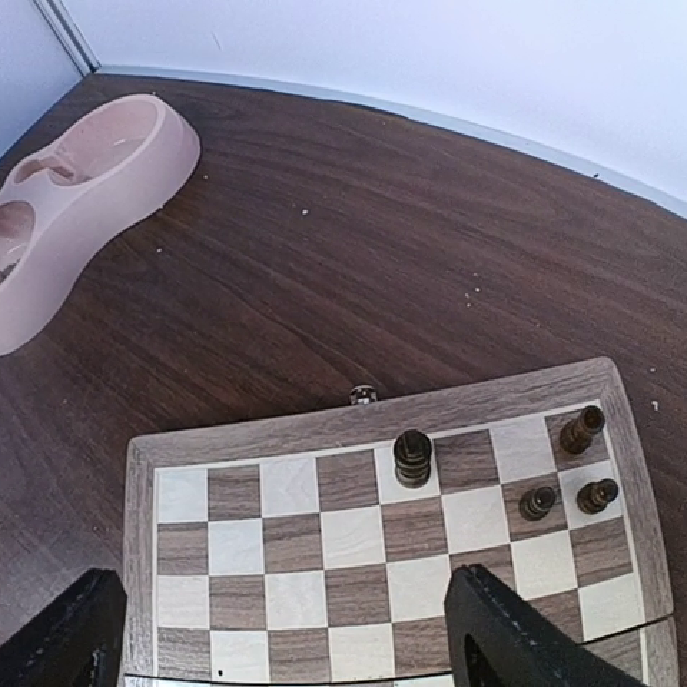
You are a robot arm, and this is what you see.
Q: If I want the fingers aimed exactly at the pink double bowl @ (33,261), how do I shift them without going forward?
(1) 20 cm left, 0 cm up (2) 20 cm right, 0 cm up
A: 1
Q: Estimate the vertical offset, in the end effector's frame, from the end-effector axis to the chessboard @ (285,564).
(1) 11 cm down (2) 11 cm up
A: 1
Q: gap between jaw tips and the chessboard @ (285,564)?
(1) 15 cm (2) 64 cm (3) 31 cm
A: 1
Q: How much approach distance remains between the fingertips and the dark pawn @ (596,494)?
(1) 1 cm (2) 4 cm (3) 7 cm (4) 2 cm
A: 3
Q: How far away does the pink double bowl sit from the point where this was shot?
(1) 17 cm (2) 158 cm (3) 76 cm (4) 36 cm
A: 4
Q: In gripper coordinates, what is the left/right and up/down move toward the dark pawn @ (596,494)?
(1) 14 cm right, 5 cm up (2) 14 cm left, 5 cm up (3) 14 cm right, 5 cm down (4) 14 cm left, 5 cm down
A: 3
